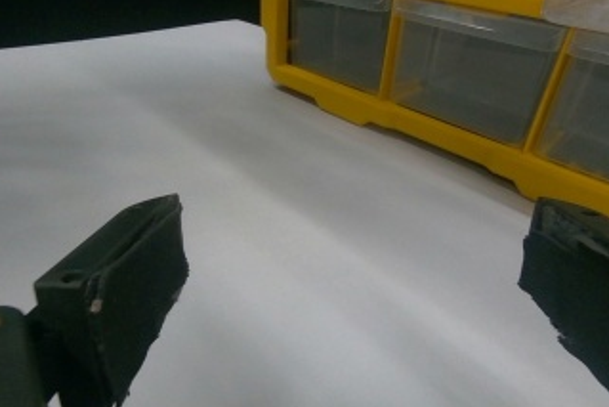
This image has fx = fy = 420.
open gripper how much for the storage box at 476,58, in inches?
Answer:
4.2
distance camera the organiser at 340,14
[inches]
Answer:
13.7
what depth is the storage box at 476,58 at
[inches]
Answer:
11.1
